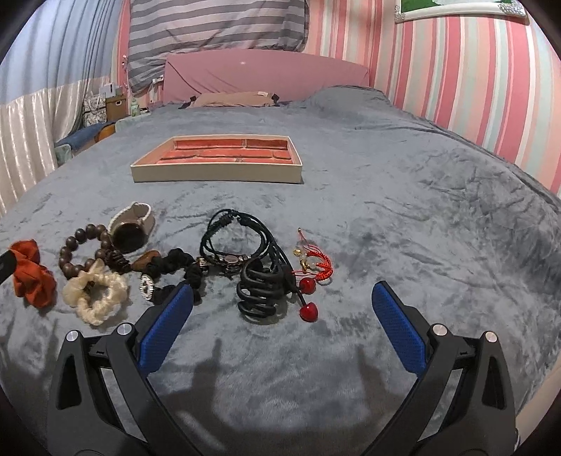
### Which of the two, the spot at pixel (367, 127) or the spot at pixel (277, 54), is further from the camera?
The spot at pixel (277, 54), it's more distant.

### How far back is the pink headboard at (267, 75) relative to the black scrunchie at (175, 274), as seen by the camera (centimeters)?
Roughly 143.4 cm.

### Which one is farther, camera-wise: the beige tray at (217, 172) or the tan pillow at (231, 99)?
The tan pillow sits farther back.

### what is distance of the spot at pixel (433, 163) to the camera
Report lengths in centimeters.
Around 45.5 cm.

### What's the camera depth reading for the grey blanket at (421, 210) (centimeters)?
Somewhere near 33.7 cm.

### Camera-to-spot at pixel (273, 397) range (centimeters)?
It's 11.2 cm away.

